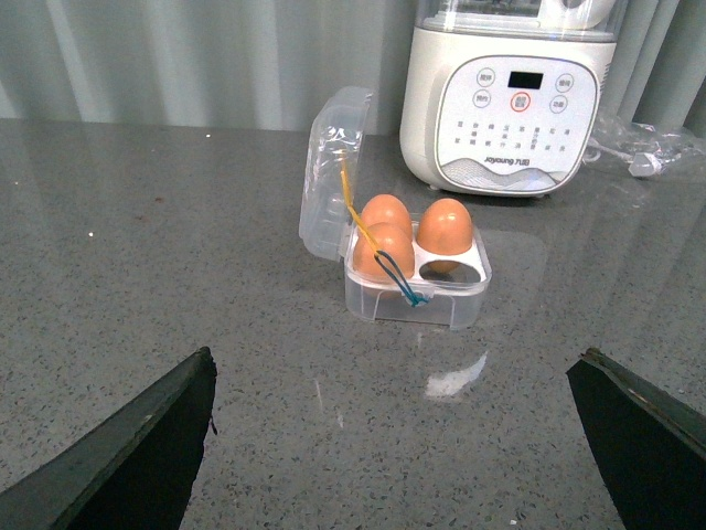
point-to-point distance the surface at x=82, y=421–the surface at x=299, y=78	60.0 cm
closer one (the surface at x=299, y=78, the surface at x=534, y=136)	the surface at x=534, y=136
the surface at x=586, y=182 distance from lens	57.3 cm
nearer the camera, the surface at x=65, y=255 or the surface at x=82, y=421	the surface at x=82, y=421
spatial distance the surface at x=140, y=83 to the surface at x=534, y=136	60.2 cm
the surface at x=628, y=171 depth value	61.4 cm
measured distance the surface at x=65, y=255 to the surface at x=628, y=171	68.7 cm
